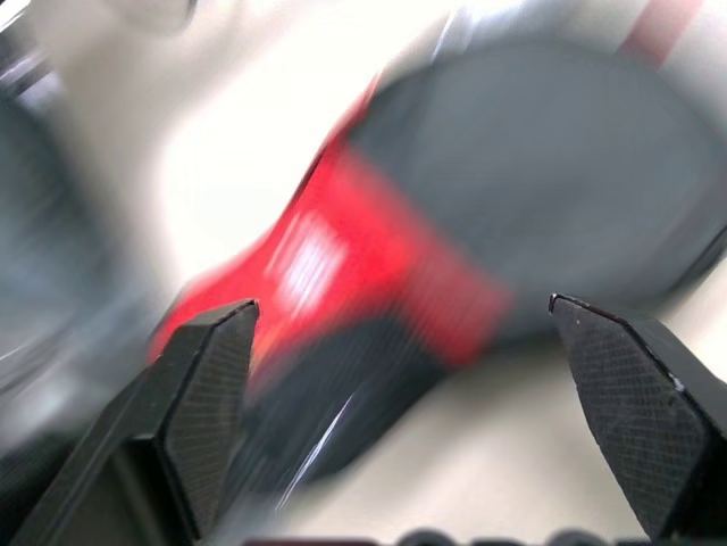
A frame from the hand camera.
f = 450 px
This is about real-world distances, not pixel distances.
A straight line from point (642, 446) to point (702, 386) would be 1.4 centimetres long.
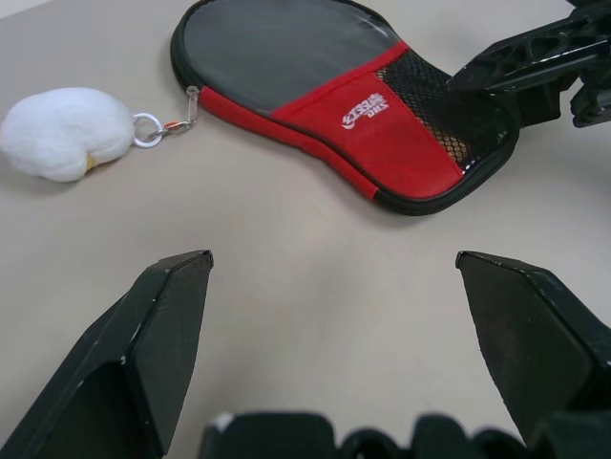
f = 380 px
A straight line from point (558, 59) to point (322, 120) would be 12.7 centimetres long.
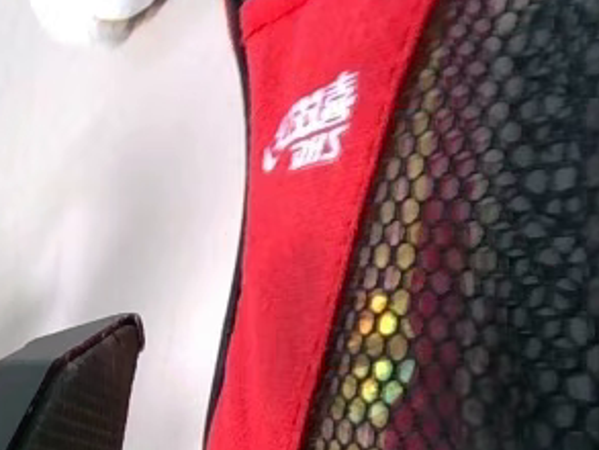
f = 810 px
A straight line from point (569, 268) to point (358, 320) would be 4.2 centimetres long.
